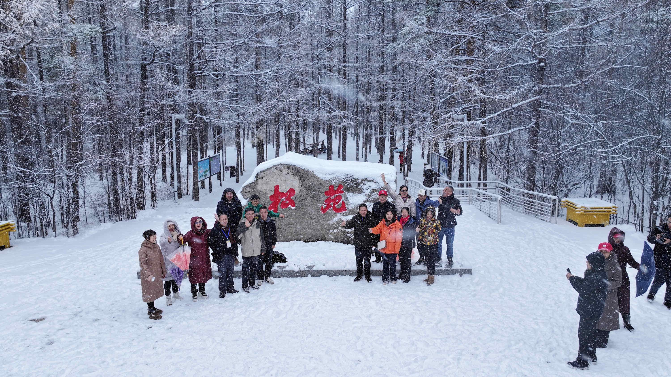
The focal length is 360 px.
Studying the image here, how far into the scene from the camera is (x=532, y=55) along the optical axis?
14898 millimetres

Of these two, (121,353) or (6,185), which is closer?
(121,353)

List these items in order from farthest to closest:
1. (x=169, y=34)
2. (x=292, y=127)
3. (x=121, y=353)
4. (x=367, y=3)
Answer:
(x=367, y=3) > (x=292, y=127) > (x=169, y=34) > (x=121, y=353)

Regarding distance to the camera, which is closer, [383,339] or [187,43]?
[383,339]

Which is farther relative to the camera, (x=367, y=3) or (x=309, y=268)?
(x=367, y=3)

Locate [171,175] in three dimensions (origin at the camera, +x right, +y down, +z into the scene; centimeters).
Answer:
(-953, -75, 2112)

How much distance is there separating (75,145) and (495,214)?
48.9ft

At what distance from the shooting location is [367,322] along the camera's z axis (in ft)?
18.7

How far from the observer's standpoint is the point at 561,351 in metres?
4.90

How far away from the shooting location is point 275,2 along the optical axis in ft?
54.6

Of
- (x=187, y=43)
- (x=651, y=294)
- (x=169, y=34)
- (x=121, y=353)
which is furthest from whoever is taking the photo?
(x=187, y=43)

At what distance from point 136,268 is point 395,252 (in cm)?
580

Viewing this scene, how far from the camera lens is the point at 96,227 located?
12.4 meters

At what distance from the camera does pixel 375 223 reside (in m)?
7.14

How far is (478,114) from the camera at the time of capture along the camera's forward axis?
1816cm

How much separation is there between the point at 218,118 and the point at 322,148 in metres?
18.0

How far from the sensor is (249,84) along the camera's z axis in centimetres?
2458

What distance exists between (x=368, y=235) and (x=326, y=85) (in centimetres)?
1767

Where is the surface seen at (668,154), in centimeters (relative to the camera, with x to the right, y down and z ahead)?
(1177, -122, 1288)

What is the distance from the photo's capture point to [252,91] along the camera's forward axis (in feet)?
82.8

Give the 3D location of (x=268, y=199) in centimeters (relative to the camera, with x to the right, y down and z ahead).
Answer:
(-168, 28, 917)

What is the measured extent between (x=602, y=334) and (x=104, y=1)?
18.3 meters

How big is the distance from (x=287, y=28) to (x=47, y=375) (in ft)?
81.6
